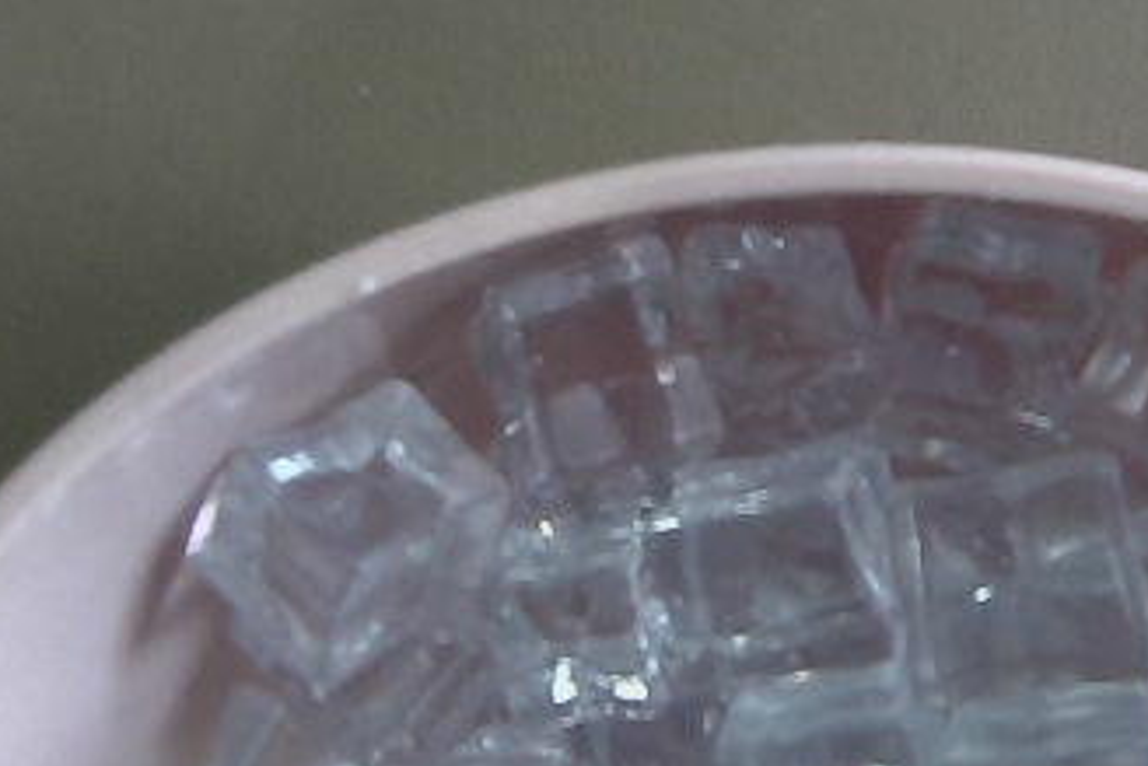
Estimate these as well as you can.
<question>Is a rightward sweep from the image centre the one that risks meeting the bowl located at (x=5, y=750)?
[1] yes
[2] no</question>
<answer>2</answer>
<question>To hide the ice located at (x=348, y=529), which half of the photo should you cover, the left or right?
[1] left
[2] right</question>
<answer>1</answer>
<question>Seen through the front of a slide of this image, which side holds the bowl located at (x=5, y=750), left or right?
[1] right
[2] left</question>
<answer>2</answer>
